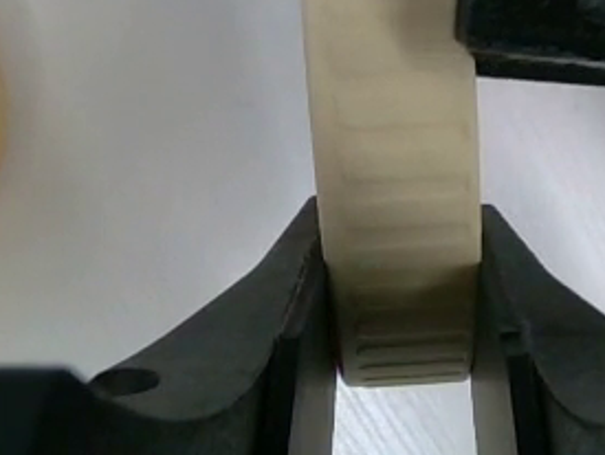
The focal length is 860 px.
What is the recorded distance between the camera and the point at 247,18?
30.9cm

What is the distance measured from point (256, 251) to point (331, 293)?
0.635ft

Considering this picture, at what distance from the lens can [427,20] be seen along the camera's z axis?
100 millimetres

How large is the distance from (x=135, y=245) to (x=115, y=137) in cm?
3.7

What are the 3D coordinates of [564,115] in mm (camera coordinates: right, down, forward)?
(104, -44, 330)

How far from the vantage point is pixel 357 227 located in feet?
0.363

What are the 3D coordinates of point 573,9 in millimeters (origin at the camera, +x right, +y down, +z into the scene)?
(26, -21, 78)

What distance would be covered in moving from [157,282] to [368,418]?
8.8cm

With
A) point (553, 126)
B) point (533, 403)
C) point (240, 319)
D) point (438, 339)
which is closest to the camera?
point (533, 403)

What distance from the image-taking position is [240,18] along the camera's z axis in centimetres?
30.8

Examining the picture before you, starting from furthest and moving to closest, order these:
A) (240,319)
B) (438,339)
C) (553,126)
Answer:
(553,126)
(438,339)
(240,319)

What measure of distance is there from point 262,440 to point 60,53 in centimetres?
25.2

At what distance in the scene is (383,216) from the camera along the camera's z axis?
11.0 cm

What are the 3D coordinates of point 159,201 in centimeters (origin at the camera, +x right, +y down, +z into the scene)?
(-4.8, -1.0, 30.3)

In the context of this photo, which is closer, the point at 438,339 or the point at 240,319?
the point at 240,319

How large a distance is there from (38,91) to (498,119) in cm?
16.6

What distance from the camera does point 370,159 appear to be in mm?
106

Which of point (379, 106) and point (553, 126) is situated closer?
point (379, 106)

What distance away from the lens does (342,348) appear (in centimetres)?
12.3

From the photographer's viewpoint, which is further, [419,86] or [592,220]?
[592,220]

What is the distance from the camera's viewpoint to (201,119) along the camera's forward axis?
12.03 inches

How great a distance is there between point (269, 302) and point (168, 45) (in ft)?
0.720

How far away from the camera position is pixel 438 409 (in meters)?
0.320
